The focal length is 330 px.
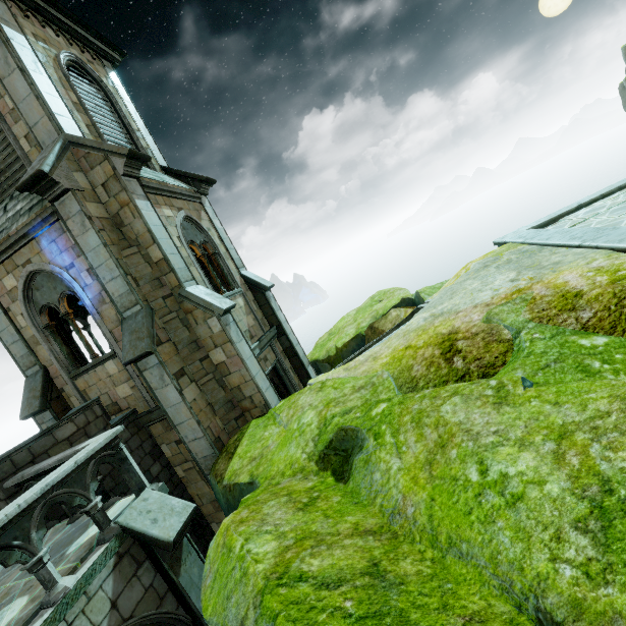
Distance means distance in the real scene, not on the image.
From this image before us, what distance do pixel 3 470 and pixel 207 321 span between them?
5.09 m

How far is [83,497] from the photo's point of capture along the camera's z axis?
15.8ft

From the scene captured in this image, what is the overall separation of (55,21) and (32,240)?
24.5 feet

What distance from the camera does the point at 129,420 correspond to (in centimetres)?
909

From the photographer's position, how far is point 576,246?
6371 millimetres

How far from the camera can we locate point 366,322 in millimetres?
14090

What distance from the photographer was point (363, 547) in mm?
3288

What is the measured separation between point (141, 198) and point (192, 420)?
6.31 meters

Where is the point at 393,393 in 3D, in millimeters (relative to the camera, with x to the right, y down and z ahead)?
(1358, 1370, 5541)

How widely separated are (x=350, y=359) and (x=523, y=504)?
11.1 metres

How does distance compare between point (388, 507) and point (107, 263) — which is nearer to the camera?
point (388, 507)

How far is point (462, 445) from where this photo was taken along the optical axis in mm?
3437

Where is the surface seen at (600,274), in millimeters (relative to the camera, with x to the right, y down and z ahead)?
(4241, -568, 4889)

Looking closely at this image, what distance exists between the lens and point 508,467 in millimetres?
2959

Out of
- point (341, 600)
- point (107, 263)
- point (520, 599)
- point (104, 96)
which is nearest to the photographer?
point (520, 599)

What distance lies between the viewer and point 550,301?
4935mm

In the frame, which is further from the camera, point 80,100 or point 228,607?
point 80,100

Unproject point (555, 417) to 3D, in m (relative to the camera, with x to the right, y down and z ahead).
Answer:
(2.30, 1.00, 3.12)

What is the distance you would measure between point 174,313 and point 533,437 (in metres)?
8.60

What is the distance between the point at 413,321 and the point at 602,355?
3526 millimetres

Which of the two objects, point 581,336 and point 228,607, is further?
point 581,336

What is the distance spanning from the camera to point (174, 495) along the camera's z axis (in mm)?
9325

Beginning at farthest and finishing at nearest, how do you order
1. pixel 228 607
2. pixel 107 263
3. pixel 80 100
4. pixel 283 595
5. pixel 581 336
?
1. pixel 80 100
2. pixel 107 263
3. pixel 581 336
4. pixel 228 607
5. pixel 283 595
